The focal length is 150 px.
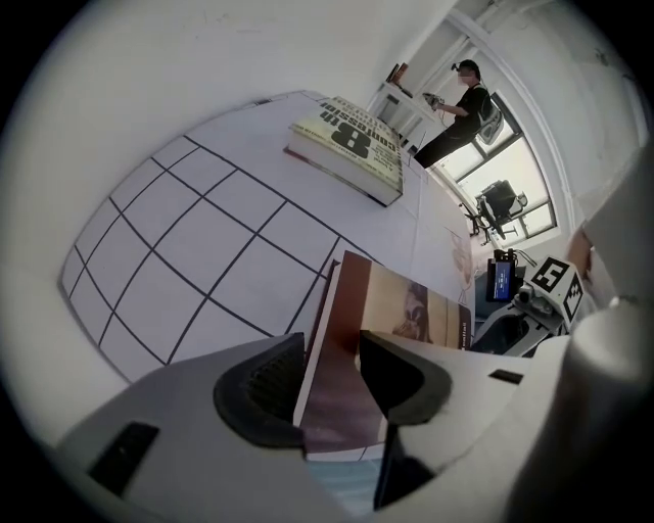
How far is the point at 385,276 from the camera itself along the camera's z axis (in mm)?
129

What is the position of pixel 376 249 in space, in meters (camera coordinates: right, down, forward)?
(0.058, -0.012, 0.184)

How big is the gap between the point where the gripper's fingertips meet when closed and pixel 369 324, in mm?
24

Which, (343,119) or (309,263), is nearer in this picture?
(309,263)

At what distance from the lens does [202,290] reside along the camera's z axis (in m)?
0.100

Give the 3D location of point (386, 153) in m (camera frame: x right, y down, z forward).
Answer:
(0.095, -0.174, 0.216)

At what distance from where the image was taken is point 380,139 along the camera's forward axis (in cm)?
23.2

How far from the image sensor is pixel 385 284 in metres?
0.127

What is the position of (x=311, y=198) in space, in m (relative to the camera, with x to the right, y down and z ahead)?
(-0.020, -0.069, 0.168)

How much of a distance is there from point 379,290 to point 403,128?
296.3cm

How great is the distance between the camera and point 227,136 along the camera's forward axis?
0.482 feet

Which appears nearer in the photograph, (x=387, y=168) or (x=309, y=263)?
(x=309, y=263)

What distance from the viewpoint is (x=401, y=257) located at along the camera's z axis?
0.651ft

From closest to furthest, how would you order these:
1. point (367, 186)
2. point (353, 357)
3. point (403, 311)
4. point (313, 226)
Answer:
point (353, 357), point (403, 311), point (313, 226), point (367, 186)

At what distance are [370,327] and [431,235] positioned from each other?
236mm

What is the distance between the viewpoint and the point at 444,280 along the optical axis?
231 mm

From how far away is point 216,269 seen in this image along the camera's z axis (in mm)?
108

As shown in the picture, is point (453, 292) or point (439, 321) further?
point (453, 292)

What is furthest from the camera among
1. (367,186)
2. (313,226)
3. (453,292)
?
(453,292)

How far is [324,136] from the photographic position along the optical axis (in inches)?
6.41

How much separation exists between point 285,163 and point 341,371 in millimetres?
221

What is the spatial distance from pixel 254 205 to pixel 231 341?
122mm

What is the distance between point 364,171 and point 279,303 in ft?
0.589

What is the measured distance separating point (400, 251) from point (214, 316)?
219 millimetres

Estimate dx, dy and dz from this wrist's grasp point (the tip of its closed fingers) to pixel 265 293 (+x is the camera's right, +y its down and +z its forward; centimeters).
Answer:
(-6.0, -2.5, 1.0)

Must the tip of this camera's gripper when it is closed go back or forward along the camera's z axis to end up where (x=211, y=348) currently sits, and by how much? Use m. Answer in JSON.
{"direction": "back", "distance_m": 0.020}

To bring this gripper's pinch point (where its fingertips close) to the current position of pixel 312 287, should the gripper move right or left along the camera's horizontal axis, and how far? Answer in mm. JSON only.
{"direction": "left", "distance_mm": 23}
